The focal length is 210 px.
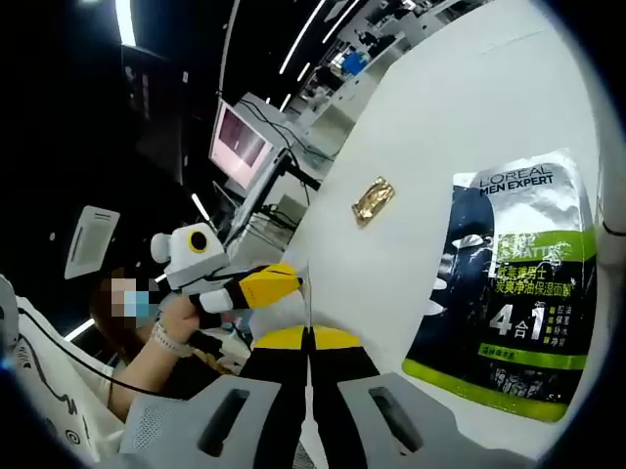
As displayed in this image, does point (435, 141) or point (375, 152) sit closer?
point (435, 141)

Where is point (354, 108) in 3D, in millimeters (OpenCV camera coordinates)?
(593, -1675, 2327)

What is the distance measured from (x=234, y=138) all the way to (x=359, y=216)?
0.523 m

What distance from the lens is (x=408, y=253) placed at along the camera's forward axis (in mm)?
162

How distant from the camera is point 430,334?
0.336 ft

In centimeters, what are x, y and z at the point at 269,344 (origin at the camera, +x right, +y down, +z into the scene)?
(-1.8, 5.0, 8.4)

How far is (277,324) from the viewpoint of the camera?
0.303 meters

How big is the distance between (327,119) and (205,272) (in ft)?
12.073

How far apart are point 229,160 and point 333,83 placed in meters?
3.945

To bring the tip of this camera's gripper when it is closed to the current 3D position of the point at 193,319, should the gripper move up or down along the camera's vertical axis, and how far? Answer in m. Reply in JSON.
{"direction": "down", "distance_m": 0.053}

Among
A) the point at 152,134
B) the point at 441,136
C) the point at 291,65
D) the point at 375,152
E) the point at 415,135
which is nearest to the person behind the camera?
the point at 441,136

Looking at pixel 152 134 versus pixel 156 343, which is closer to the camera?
pixel 156 343

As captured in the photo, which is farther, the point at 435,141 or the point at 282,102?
the point at 282,102

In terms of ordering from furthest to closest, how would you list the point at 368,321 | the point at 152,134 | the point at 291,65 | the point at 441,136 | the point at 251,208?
1. the point at 291,65
2. the point at 152,134
3. the point at 251,208
4. the point at 441,136
5. the point at 368,321

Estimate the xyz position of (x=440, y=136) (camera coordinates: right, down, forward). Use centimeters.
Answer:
(15.6, -11.9, 19.1)

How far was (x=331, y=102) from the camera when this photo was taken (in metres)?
2.570

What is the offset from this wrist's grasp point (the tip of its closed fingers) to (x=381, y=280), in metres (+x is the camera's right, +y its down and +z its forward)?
(0.053, -0.015, 0.046)

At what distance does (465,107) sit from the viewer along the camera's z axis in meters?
0.164

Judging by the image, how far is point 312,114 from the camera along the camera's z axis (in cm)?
322.2

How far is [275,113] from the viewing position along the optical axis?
407.1 cm

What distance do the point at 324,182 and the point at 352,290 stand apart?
1.192 ft

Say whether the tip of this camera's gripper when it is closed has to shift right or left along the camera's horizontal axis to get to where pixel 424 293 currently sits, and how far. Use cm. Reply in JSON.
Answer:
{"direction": "right", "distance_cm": 7.0}

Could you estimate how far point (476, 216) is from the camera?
0.111 meters

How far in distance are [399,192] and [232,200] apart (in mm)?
1184

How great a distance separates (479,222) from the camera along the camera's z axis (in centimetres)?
10.7

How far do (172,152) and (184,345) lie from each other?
27.78 inches

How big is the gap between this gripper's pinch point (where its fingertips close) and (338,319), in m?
0.073
